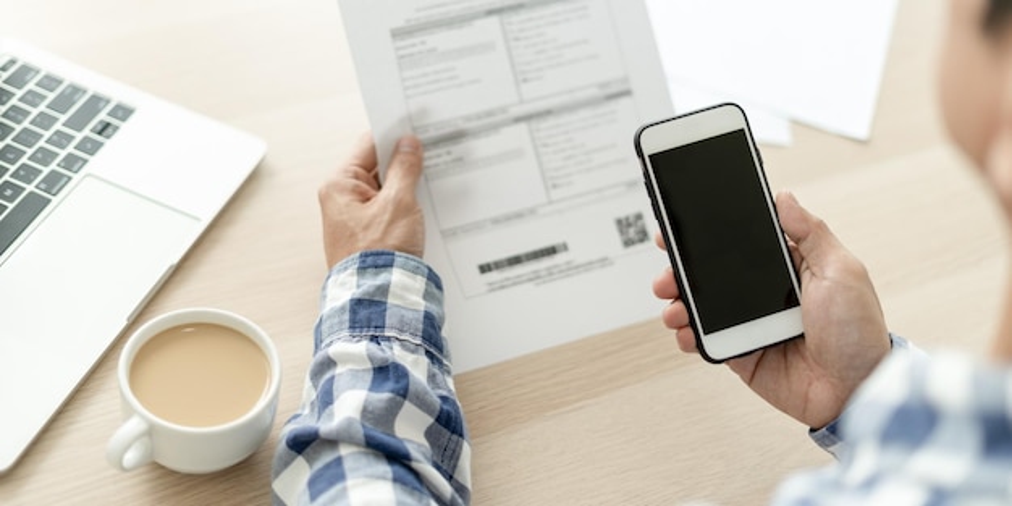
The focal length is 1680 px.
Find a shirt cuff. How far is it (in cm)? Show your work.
Position in the image: (383, 301)
Edge pixels: (320, 295), (442, 309)
Size in pixels = √((442 − 320)² + (309 − 295)²) = 123 px
Actual size ≈ 7.2 cm
Distance = focal length × actual size ÷ size in pixels = 1680 × 7.2 ÷ 123 = 98.3 cm
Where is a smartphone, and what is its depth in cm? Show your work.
Position in the image: (720, 230)
Edge pixels: (687, 113), (755, 349)
Size in pixels = √((755 − 687)² + (349 − 113)²) = 246 px
Actual size ≈ 14.6 cm
Distance = focal length × actual size ÷ size in pixels = 1680 × 14.6 ÷ 246 = 99.7 cm
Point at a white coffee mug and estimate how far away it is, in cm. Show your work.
Position in the image: (186, 438)
Edge pixels: (120, 469), (269, 340)
Size in pixels = √((269 − 120)² + (469 − 340)²) = 197 px
Actual size ≈ 10.8 cm
Distance = focal length × actual size ÷ size in pixels = 1680 × 10.8 ÷ 197 = 92.1 cm
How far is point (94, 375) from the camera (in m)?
0.98
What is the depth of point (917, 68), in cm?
119.4
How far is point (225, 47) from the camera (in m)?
1.12
